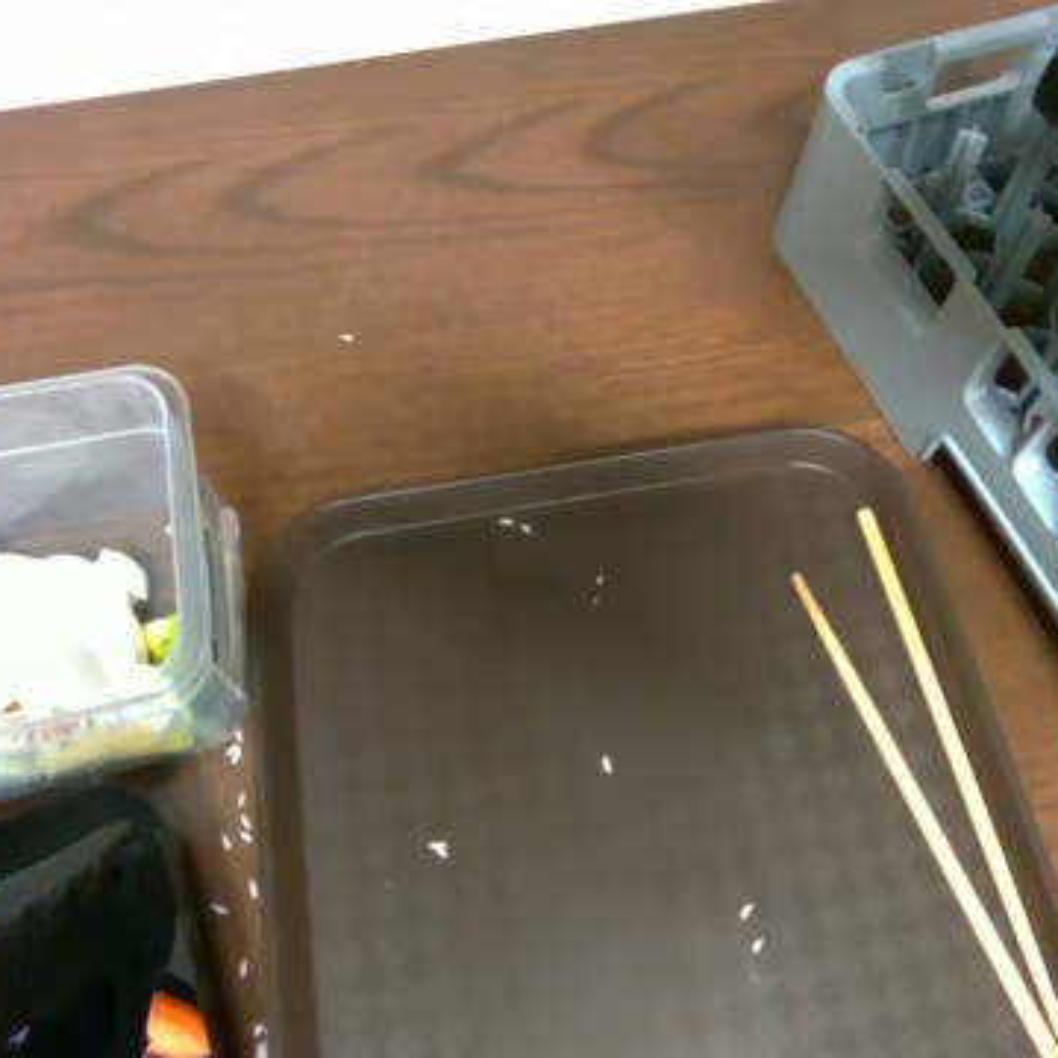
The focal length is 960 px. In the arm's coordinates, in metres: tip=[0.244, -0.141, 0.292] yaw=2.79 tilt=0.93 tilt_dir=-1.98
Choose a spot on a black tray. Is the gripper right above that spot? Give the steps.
Black tray: at (551, 692)
Spot straight below the gripper: (558, 978)
Gap right in the picture ≈ -0.007 m
Gap up in the picture ≈ 0.111 m
Picture right, in the arm's axes = (cos(yaw), sin(yaw)) = (cos(2.79), sin(2.79)) = (-0.939, 0.344)
Picture up, in the arm's axes = (-sin(yaw), cos(yaw)) = (-0.344, -0.939)
Move = gap right * picture right + gap up * picture up = -0.007 * (-0.939, 0.344) + 0.111 * (-0.344, -0.939) = (-0.032, -0.107) m
Target = tip + move = (0.244, -0.141) + (-0.032, -0.107) = (0.212, -0.248) m
Distance to move = sqrt((-0.032)^2 + (-0.107)^2) = 0.112 m
Lined up (within 0.02 m)? 0.112 >= 0.02, so no
